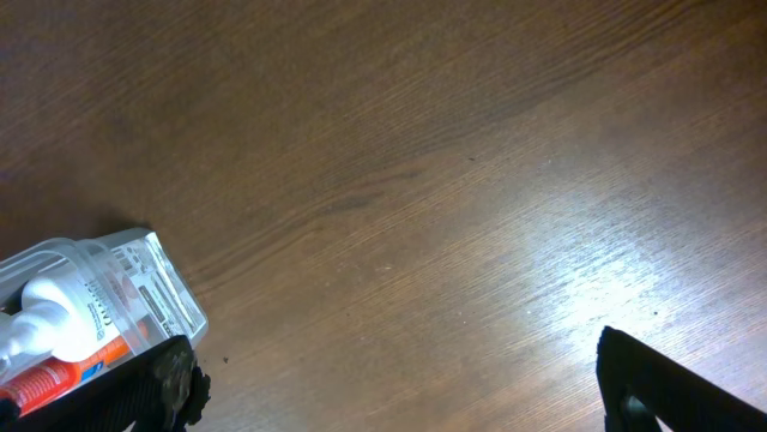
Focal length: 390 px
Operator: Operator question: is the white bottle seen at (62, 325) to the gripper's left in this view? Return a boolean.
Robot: true
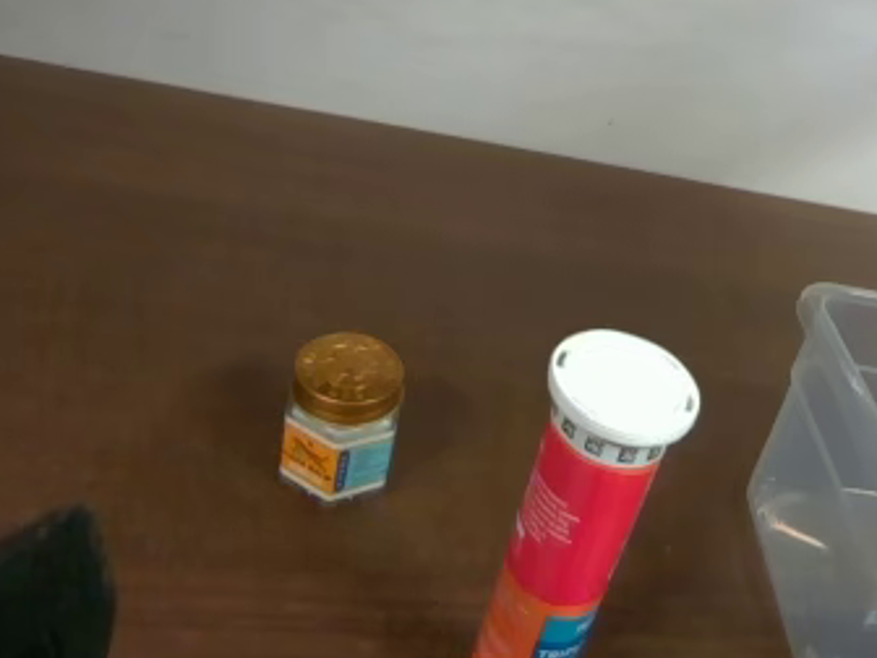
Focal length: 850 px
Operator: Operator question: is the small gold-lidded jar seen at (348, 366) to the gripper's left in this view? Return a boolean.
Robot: true
